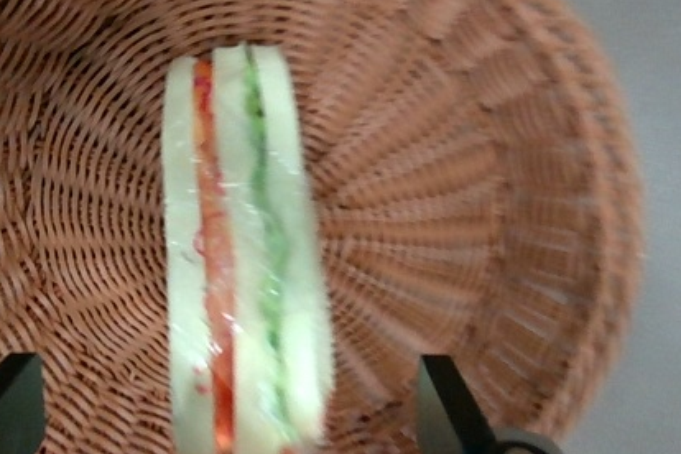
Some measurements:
Query: The reddish-brown wicker basket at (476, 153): lateral and vertical shift needed to align the TCP? A rough figure will do. Answer in a sentence.
Result: 0.10 meters right and 0.04 meters up should do it.
Query: Please find the distance between the sandwich and the gripper's fingertips. A rough figure will do. Tell me briefly.
Result: 0.05 meters away.
Query: Robot self-check: advance 0.22 meters in gripper direction; still short of the reddish-brown wicker basket?
Result: no
